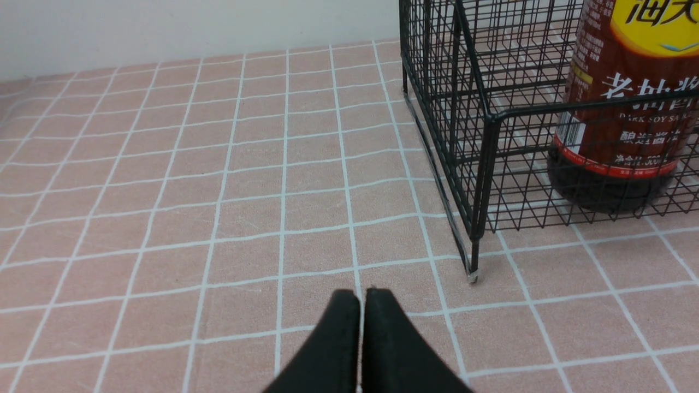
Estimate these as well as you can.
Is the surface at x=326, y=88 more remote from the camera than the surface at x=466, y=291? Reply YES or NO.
YES.
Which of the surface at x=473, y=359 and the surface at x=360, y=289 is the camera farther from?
The surface at x=360, y=289.
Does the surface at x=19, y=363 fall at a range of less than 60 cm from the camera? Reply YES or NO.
YES.
